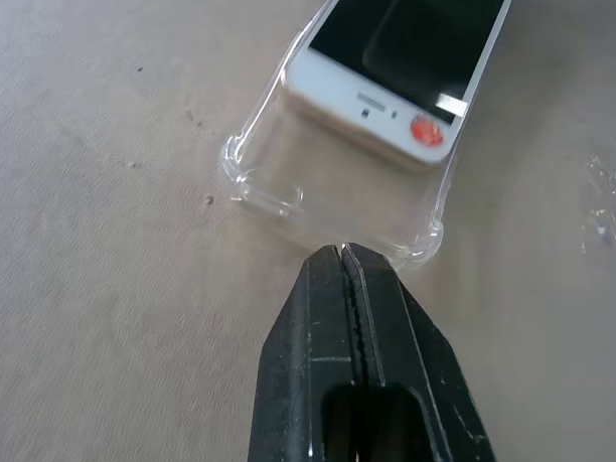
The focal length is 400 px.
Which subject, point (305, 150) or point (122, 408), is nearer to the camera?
point (122, 408)

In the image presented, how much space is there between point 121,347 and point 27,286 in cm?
2.7

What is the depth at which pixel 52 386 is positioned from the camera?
0.09 metres

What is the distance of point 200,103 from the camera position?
120mm

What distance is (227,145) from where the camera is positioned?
0.380ft

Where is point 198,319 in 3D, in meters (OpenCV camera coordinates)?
(-0.027, 0.022, 0.099)

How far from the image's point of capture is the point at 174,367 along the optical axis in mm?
94

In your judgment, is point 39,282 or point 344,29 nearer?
point 39,282

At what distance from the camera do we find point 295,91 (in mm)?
116

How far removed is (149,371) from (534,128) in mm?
143

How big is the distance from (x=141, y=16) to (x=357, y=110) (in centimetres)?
7.6

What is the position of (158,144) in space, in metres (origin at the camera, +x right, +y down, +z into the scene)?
(-0.043, -0.025, 0.113)

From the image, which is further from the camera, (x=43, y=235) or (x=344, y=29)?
(x=344, y=29)

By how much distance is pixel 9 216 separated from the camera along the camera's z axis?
9.8 cm

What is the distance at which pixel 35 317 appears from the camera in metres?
0.09

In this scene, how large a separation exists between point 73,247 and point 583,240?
0.15 meters

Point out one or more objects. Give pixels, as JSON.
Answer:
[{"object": "clear plastic phone case", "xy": [325, 189]}]

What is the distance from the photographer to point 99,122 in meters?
0.11
